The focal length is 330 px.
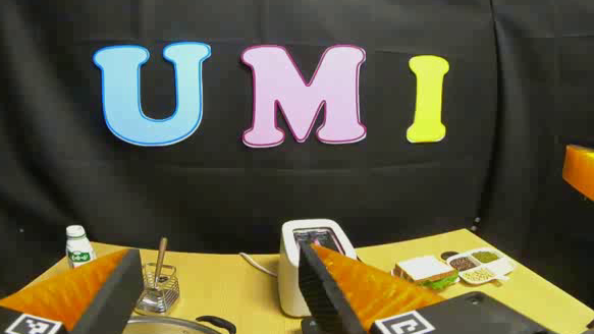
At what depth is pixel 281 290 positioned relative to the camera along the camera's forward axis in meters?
0.63

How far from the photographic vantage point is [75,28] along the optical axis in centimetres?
68.9

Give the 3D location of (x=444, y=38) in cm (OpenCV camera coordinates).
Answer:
(52.7, -45.2, 96.3)

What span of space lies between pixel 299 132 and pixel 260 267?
428 mm

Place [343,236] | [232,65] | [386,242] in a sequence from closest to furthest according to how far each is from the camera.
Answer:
[343,236] < [232,65] < [386,242]

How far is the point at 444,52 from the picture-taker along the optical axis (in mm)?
973

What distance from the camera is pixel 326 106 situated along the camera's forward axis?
36.45 inches

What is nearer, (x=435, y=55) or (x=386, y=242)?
(x=435, y=55)

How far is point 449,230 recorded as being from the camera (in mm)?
1158

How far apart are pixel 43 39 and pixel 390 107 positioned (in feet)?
3.50

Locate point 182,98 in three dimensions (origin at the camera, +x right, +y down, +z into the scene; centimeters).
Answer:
(-30.6, -20.6, 83.2)

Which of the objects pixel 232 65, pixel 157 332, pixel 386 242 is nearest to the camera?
pixel 157 332

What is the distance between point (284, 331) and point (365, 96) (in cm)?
73.2

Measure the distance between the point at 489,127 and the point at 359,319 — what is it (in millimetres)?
1242

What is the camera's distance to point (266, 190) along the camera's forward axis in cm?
95.8

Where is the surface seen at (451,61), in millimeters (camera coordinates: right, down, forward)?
(547, -365, 986)

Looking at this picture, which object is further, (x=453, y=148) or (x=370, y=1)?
(x=453, y=148)

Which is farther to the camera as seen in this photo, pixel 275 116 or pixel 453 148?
pixel 453 148

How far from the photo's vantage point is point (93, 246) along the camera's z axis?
79.5 centimetres

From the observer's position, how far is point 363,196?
1.02 meters

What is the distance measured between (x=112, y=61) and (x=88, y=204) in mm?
484

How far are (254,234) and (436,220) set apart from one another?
65.0cm

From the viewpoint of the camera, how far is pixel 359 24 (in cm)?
89.0
